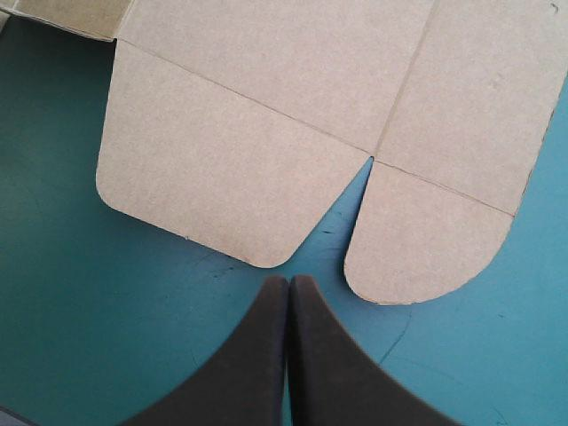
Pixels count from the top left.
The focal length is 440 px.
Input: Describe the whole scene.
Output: A piece of plain brown cardboard with crease lines and rounded flaps lies on a dark teal surface. A dark, pointed shape, likely part of the gripper, reaches in from the bottom edge.
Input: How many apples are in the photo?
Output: None, there are no apples.
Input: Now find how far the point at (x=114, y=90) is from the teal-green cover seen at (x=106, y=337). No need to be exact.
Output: Close to 159 millimetres.
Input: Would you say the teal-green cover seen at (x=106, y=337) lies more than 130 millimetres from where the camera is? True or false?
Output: true
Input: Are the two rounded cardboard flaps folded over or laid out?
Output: They are laid out, opened outward from the rest of the cardboard.
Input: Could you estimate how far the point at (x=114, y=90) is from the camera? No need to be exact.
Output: Maybe 285 millimetres.
